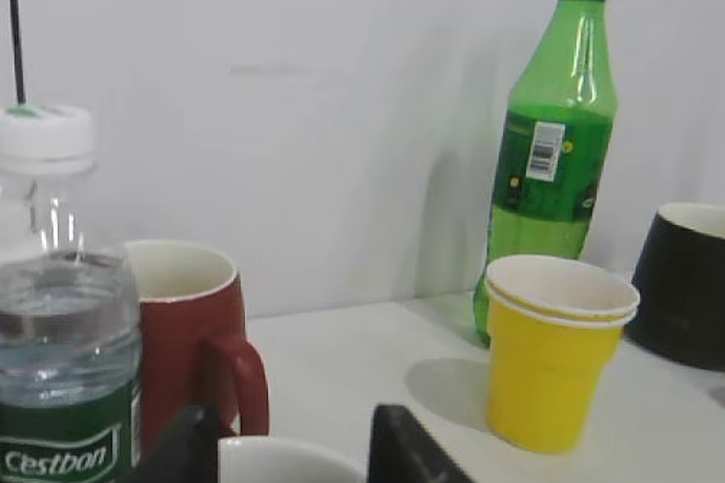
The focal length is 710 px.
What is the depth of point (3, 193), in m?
0.24
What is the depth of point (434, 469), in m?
0.09
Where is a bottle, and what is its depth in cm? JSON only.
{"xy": [562, 95], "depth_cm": 40.1}
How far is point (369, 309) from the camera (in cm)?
51.2
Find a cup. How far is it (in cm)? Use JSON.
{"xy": [559, 310], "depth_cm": 32.9}
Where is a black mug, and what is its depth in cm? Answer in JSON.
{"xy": [685, 322], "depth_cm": 45.1}
